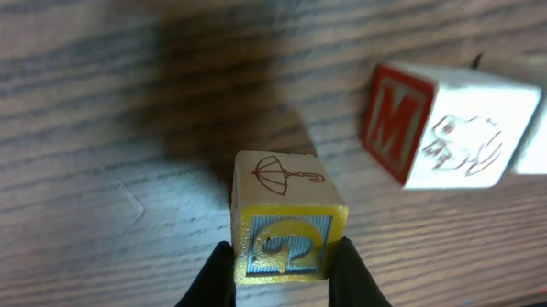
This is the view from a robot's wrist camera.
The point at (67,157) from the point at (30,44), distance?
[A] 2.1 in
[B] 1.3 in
B
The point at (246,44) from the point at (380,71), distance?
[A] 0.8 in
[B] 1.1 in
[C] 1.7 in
C
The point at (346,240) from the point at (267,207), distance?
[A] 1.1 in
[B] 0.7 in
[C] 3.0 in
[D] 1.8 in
A
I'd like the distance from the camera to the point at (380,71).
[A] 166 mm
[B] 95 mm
B
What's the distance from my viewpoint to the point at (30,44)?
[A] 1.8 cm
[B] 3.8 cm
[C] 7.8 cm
C
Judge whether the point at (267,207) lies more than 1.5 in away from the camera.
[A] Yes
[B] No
A
